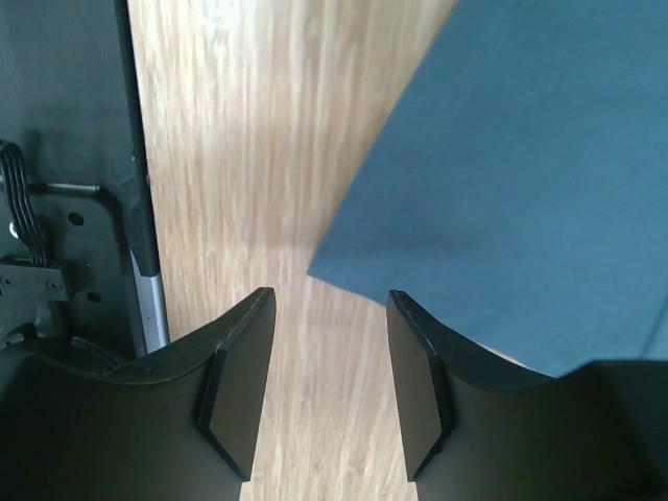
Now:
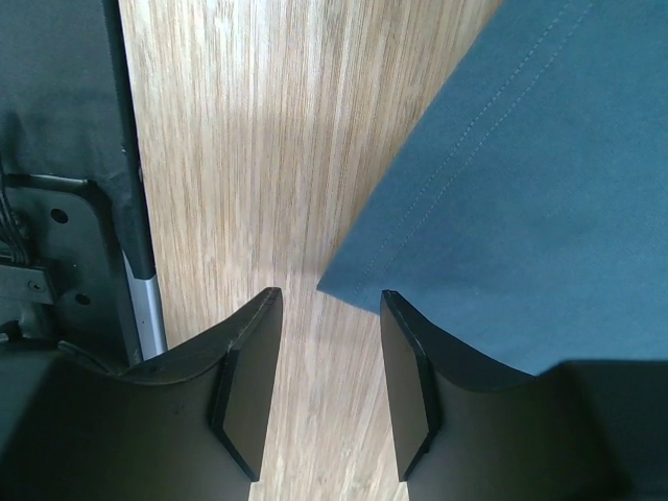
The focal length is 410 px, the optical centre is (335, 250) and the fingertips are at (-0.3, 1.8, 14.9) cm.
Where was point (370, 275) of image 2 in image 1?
[353, 258]
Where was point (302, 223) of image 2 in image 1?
[291, 216]
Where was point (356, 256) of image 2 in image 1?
[340, 242]
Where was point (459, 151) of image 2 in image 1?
[420, 146]
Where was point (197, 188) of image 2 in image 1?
[198, 190]
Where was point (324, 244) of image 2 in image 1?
[311, 233]
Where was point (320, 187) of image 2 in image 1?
[306, 182]
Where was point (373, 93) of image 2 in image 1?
[346, 101]
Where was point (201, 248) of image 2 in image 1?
[202, 245]
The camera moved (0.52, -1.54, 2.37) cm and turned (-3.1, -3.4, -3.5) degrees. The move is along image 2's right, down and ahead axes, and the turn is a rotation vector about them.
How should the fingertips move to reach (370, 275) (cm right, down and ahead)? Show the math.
Same point in image 1: (353, 258)
Lens distortion: small
Without the rotation = (353, 258) rotated by (3.1, 3.4, 3.5) degrees = (378, 238)
Disparity in y = 238 - 275 = -37 px
Pixels from centre = 238 - 250 = -12 px
Depth = (focal length * move down - pixels from centre * move ahead) / disparity = (410 * (-1.54) - (-12) * 2.37) / (-37) = (-631.4 - (-28.44)) / (-37) = -602.96 / (-37) = 16.3 cm
Right of the camera = (x - centre x) * depth / focal length = (370 - 335) * 16.3 / 410 = 1.4 cm
Down from the camera = (y - centre y) * depth / focal length = (275 - 250) * 16.3 / 410 = 1.0 cm
From the fingertips = (right, down, depth) - fingertips = (1.4, 1.0, 16.3) - (-0.3, 1.8, 14.9) = (1.7, -0.8, 1.4) cm
Between the fingers? maybe
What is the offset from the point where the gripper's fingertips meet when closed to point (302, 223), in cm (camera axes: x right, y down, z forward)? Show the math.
Same point in image 1: (291, 216)
Lens distortion: small
Without the rotation = (291, 216) rotated by (3.1, 3.4, 3.5) degrees = (318, 192)
Disparity in y = 192 - 223 = -31 px
Pixels from centre = 192 - 250 = -58 px
Depth = (focal length * move down - pixels from centre * move ahead) / disparity = (410 * (-1.54) - (-58) * 2.37) / (-31) = (-631.4 - (-137.46)) / (-31) = -493.94 / (-31) = 15.9 cm
Right of the camera = (x - centre x) * depth / focal length = (302 - 335) * 15.9 / 410 = -1.3 cm
Down from the camera = (y - centre y) * depth / focal length = (223 - 250) * 15.9 / 410 = -1.0 cm
From the fingertips = (right, down, depth) - fingertips = (-1.3, -1.0, 15.9) - (-0.3, 1.8, 14.9) = (-1.0, -2.8, 1.0) cm
Between the fingers? no
